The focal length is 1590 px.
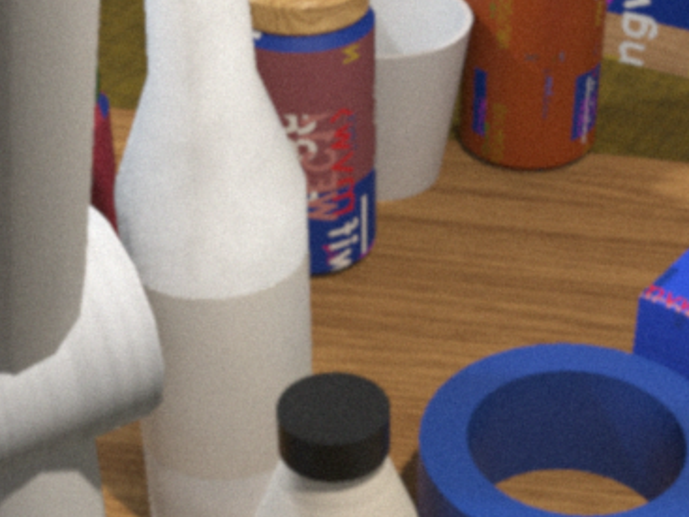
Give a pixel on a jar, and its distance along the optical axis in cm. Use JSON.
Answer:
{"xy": [535, 12], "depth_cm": 72.3}

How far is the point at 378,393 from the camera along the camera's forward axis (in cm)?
42.0

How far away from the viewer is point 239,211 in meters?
0.481

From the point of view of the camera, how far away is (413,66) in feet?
2.315

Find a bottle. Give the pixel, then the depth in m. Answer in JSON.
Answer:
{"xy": [211, 228], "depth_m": 0.481}

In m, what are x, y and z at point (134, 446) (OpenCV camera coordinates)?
(-0.080, 0.072, 0.612)

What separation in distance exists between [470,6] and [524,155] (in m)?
0.076

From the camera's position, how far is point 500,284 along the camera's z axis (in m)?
0.698

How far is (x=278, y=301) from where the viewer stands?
50.5 centimetres

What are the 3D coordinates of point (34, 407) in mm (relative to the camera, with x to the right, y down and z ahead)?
(-67, 32, 349)

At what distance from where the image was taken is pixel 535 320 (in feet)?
2.217

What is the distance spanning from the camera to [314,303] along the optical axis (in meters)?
0.688

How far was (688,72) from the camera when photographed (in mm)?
1122
